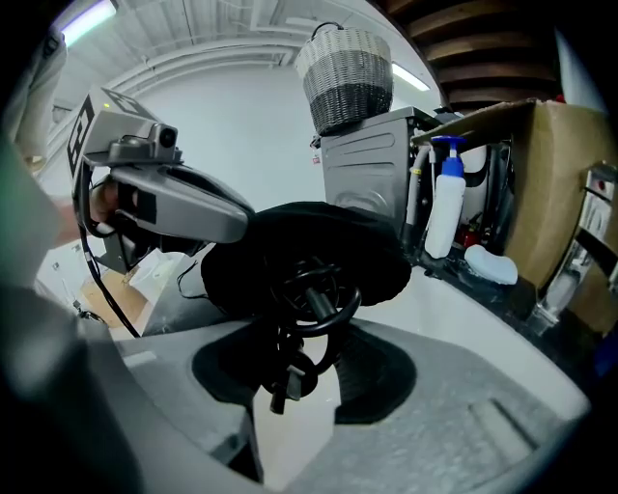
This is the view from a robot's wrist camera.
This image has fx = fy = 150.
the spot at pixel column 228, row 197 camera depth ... 10 centimetres
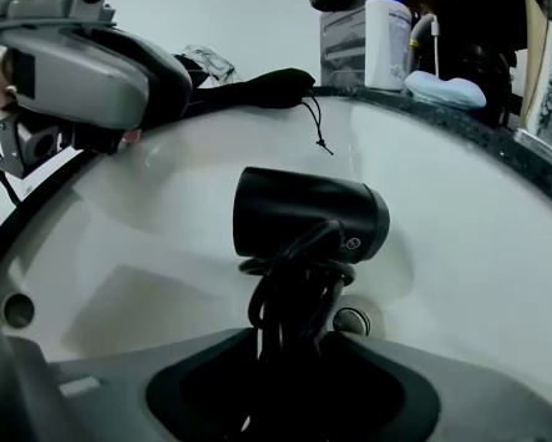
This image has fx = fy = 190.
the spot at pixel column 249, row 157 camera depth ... 23 centimetres
